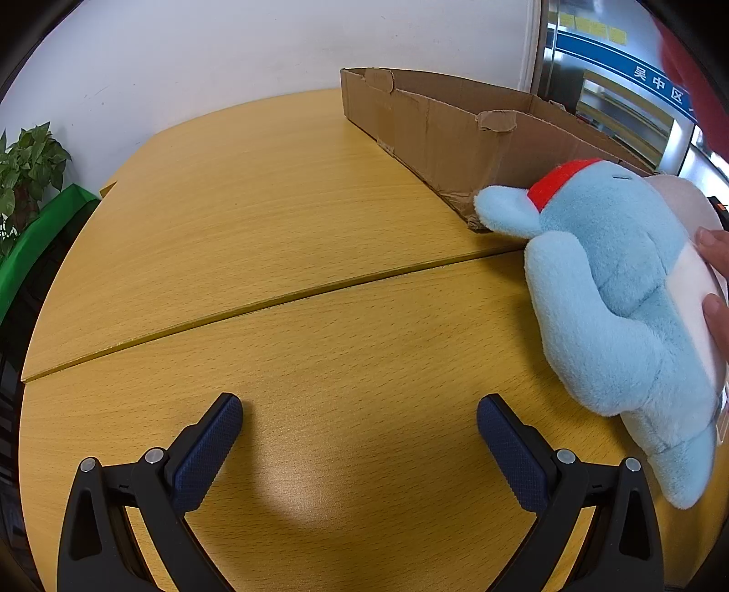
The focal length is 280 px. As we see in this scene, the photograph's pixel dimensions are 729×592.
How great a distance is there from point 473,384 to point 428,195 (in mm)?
158

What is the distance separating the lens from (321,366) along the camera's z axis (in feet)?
0.406

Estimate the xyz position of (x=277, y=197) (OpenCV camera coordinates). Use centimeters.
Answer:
(-6.8, -9.5, 20.9)

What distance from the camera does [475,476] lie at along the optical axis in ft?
0.305

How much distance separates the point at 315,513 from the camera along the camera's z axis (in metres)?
0.086

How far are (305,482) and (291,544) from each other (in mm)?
28

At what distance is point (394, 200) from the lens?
0.669ft

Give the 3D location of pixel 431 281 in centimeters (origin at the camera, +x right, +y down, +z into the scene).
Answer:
(4.1, -1.8, 15.5)

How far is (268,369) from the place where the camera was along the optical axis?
122 mm

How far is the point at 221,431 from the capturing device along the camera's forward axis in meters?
0.086

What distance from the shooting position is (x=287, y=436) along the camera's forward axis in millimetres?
104

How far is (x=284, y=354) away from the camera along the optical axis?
12.7 cm

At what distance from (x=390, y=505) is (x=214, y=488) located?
7.2 cm

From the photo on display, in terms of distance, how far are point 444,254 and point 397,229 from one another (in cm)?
3.7

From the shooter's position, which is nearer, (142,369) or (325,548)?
(325,548)

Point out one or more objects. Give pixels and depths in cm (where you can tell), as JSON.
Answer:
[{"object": "cardboard box", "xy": [438, 132], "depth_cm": 15.8}, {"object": "light blue plush toy", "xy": [624, 292]}]

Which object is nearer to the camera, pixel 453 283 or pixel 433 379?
pixel 433 379

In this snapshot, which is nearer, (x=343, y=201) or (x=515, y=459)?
(x=515, y=459)
